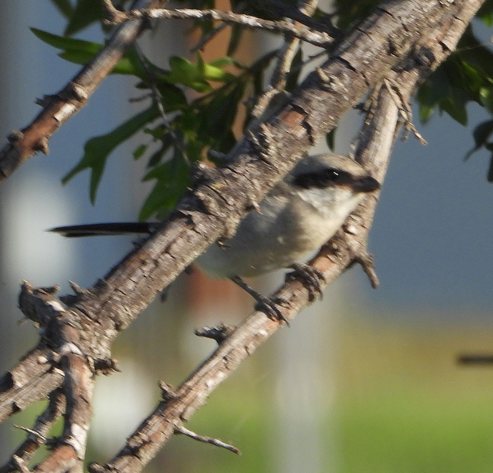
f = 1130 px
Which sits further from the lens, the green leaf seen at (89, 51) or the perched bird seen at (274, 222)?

perched bird

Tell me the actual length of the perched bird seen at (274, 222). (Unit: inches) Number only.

8.5

